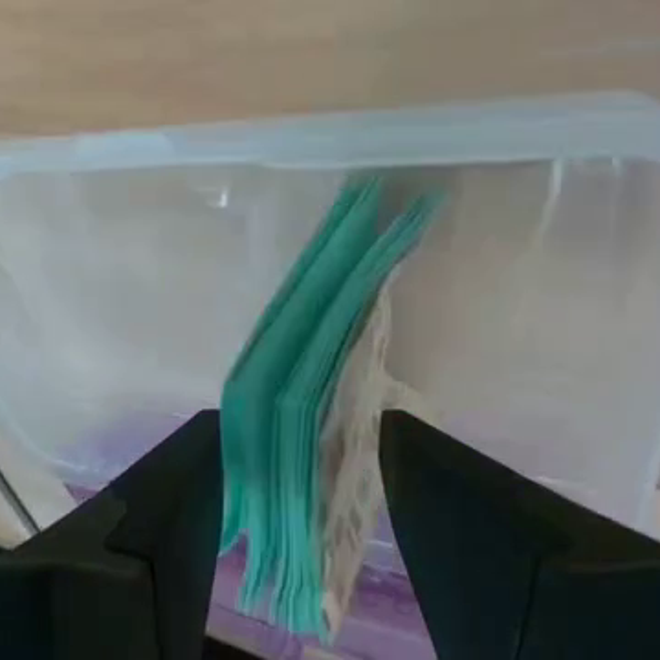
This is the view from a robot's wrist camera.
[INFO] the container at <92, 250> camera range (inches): 8
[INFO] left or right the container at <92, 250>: left
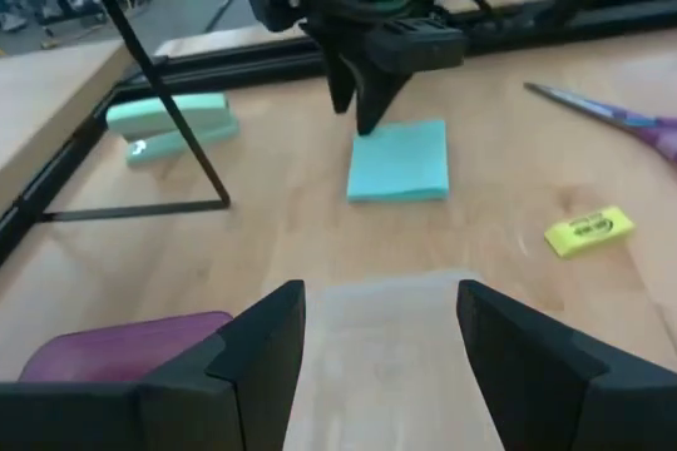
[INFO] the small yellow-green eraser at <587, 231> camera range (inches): 10
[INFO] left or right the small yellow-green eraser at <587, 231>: right
